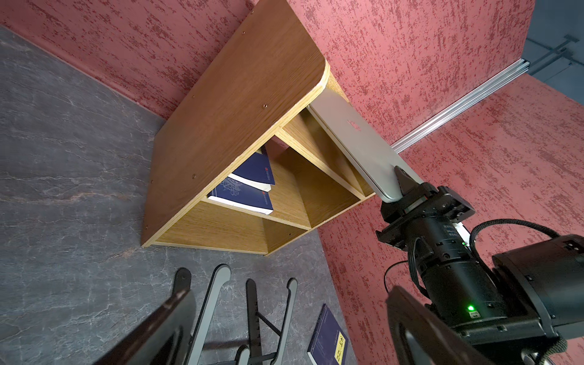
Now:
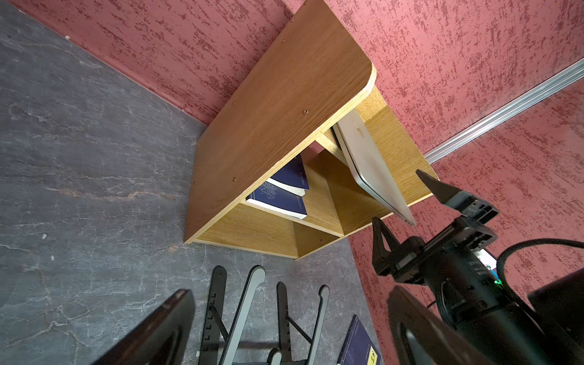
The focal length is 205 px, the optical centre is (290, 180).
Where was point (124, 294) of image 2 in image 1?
[68, 308]
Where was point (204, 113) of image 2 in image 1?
[163, 106]
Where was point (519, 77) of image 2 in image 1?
[461, 80]
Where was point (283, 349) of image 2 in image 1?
[253, 345]
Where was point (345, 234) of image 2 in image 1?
[312, 227]
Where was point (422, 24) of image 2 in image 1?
[379, 26]
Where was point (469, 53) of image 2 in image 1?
[420, 56]
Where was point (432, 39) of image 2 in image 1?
[388, 41]
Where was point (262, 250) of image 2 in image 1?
[230, 248]
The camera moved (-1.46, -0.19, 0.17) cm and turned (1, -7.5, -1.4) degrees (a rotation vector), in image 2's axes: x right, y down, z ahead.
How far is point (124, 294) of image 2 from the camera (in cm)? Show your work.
Match in image 1: (68, 308)
Lens distortion: small, but non-square pixels can throw off triangulation
Depth ≈ 29.2 cm
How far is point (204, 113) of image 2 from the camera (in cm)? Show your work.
Match in image 1: (163, 106)
Lens distortion: small
With the camera's turn undone = (163, 106) rotated by (-1, 7.5, 1.4) degrees = (200, 112)
Parallax in x = 200 - 204 = -4 px, too small to triangulate
Depth ≈ 59.9 cm
